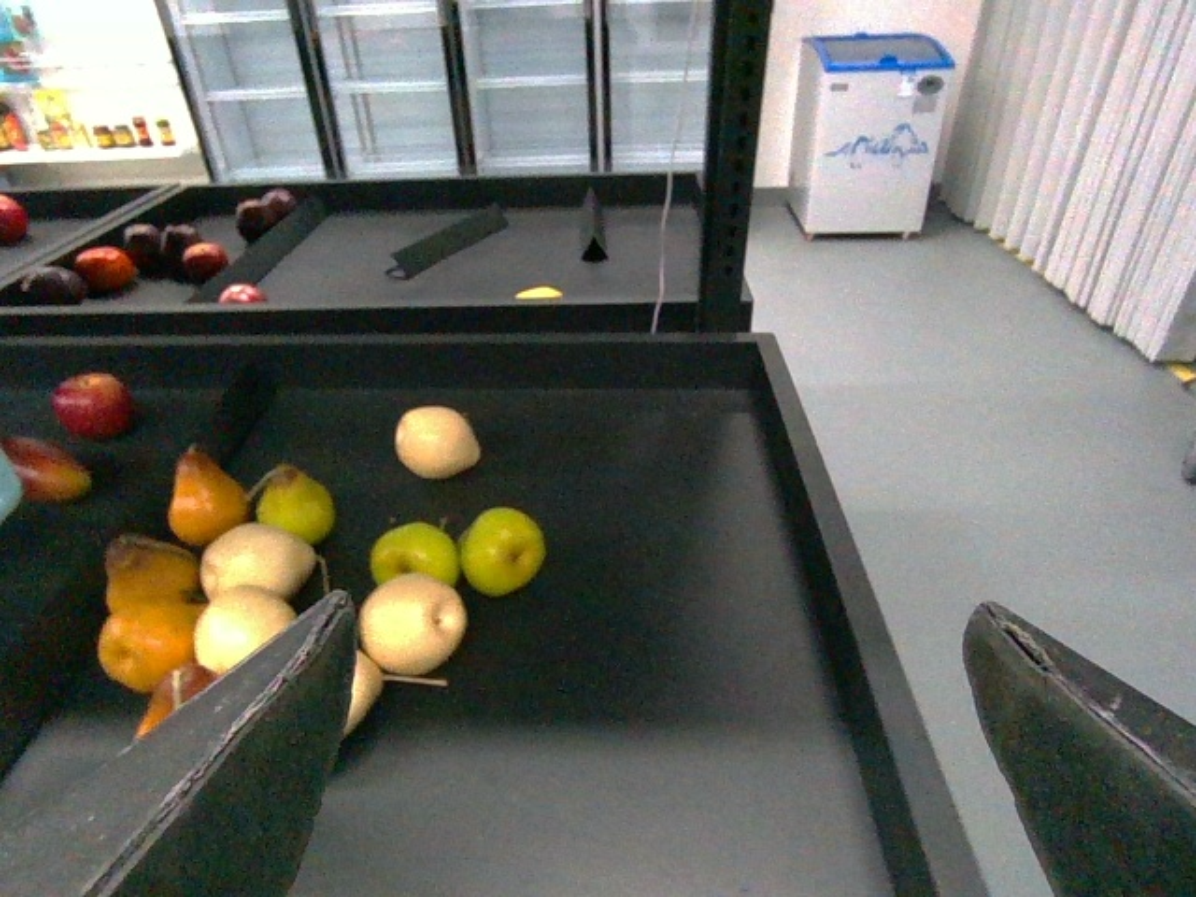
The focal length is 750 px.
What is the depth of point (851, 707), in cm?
54.6
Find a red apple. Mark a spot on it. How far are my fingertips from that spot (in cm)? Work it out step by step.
Where the fingertips would meet: at (657, 624), depth ≈ 10.0 cm
Red apple: at (94, 400), depth ≈ 87.1 cm
Forward = object depth − fingertip depth = 87.1 − 10.0 = 77.1 cm
Right of the fingertips ≈ -60.4 cm
Down from the fingertips ≈ -8.9 cm
Distance = √(forward² + right² + down²) = √(77.1² + (-60.4)² + (-8.9)²) = 98.3 cm
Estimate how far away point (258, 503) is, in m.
0.751
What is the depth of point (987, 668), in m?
0.095
